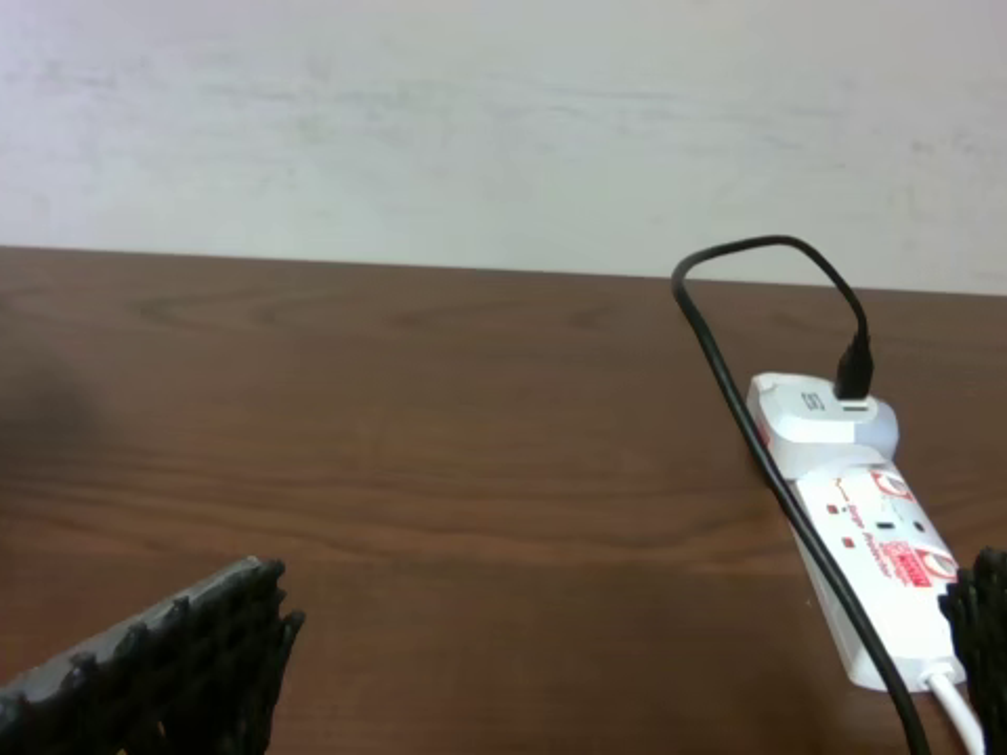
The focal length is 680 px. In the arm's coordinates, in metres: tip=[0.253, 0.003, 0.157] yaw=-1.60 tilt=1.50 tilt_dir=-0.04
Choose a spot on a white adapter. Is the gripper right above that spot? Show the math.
White adapter: pixel (831, 437)
Going straight down, the gripper lands: below the image
Offset right in the image ≈ 0.120 m
Offset up in the image ≈ 0.222 m
Image right, in the arm's axes = (cos(yaw), sin(yaw)) = (cos(-1.60), sin(-1.60)) = (-0.029, -1.000)
Image up, in the arm's axes = (-sin(yaw), cos(yaw)) = (1.000, -0.029)
Move = offset right × image right + offset up × image up = 0.120 × (-0.029, -1.000) + 0.222 × (1.000, -0.029) = (0.219, -0.126) m
New position = tip + move = (0.253, 0.003) + (0.219, -0.126) = (0.472, -0.123) m
Length of the move = √(0.219² + (-0.126)²) = 0.253 m
Lined up (within 0.02 m)? 0.253 ≥ 0.02, so no
